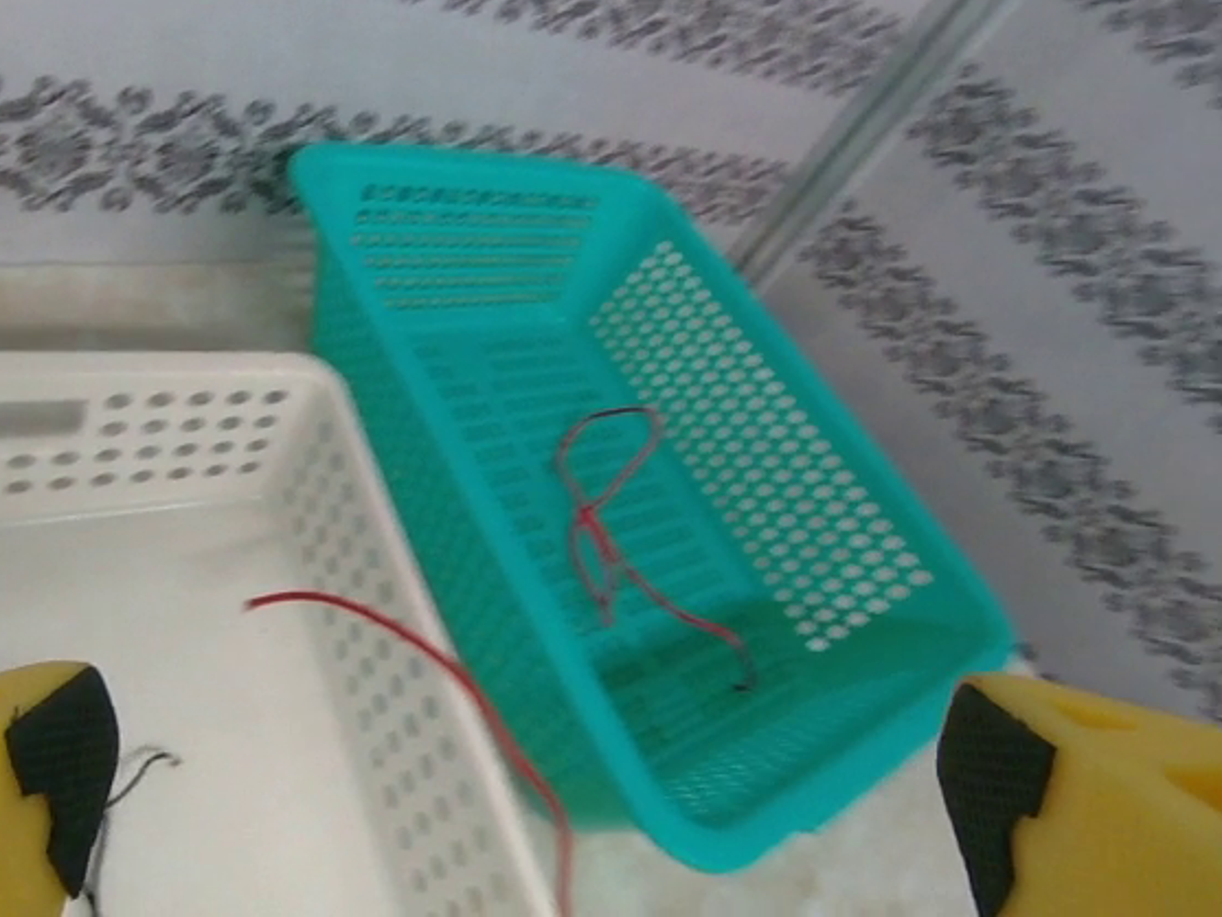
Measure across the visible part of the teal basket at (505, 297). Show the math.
Actual size: about 35.1 cm
Opposite edges: (382, 147), (850, 802)
Apparent size = sqrt((850 - 382)^2 + (802 - 147)^2) = 805 px
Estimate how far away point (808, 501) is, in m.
0.48
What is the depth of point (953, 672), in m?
0.38
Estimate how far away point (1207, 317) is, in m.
0.55
